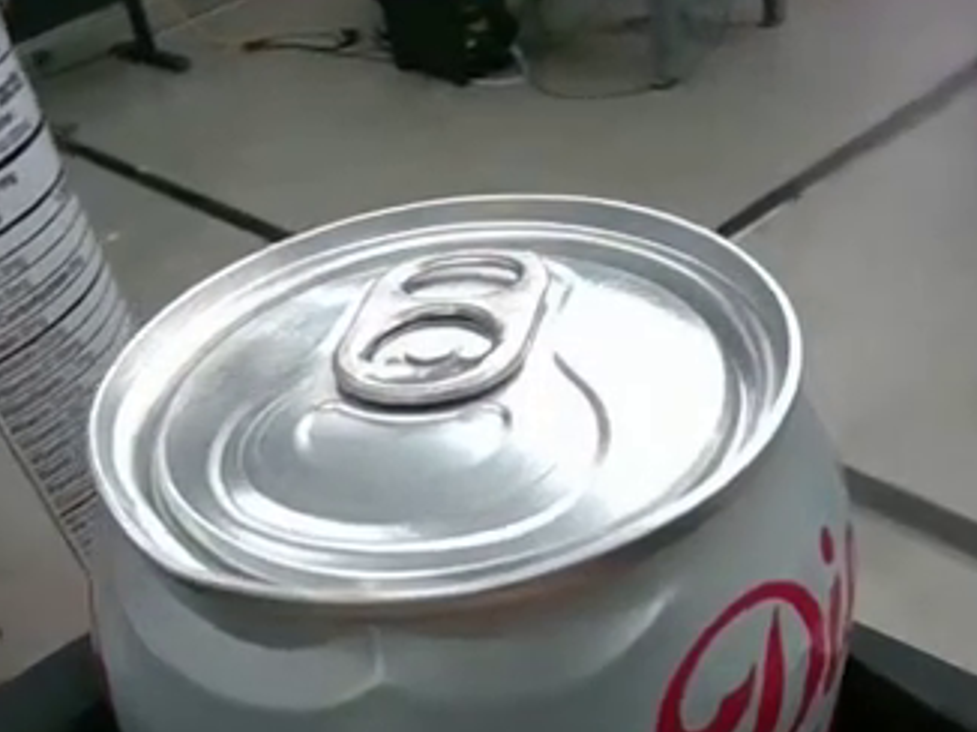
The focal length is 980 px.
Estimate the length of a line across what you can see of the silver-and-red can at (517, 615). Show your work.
Physical span ≈ 5.9 cm
Edge pixels: (97, 615), (849, 615)
Span in the image = 849 - 97 = 752 px
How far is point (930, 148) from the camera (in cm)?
234.8
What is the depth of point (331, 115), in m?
3.260
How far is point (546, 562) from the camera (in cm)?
6.2
